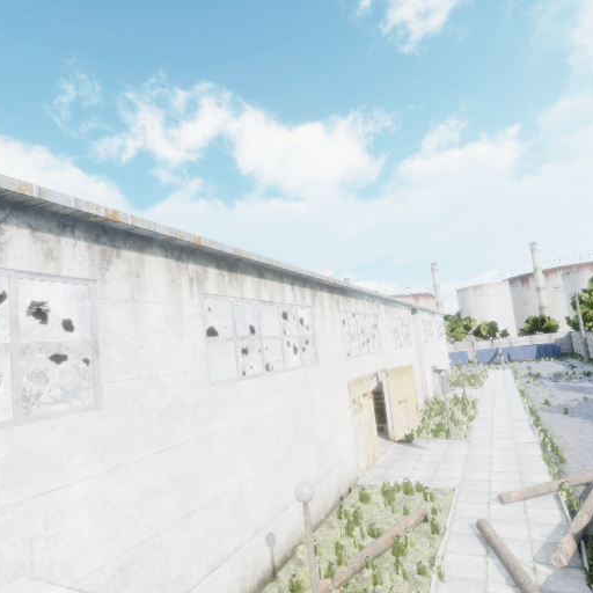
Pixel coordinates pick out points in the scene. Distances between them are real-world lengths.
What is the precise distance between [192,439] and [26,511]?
2.94m

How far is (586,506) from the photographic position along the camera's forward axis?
9386 mm

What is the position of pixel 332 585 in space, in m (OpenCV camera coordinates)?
(0.83, 6.49, 7.93)

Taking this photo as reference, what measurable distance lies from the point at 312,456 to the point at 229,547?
4.15 meters

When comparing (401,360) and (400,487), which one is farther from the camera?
(401,360)

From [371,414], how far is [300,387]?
21.9ft

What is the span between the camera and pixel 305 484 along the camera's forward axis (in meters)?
5.46

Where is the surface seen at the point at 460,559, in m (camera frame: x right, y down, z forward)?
(4.00, 6.43, 8.46)

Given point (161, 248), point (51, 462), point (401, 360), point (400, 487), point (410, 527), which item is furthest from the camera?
point (401, 360)

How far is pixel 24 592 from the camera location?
14.2 feet

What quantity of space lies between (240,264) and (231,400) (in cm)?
348

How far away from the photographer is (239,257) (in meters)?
9.48

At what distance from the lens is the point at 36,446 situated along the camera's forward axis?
5141 mm

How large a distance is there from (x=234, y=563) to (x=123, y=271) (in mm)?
6520

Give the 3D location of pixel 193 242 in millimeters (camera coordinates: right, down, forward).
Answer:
(-2101, -1089, 7926)

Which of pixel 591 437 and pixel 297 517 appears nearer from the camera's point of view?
pixel 297 517

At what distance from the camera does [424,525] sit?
1033cm

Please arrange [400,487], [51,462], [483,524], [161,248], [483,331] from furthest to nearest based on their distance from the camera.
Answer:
[483,331] → [400,487] → [483,524] → [161,248] → [51,462]

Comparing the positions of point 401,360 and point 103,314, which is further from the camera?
point 401,360

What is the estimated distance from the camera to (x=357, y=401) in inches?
609

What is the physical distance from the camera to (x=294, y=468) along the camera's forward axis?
1048cm

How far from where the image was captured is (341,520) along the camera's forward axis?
11341 millimetres

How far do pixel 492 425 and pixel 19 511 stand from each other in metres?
21.9
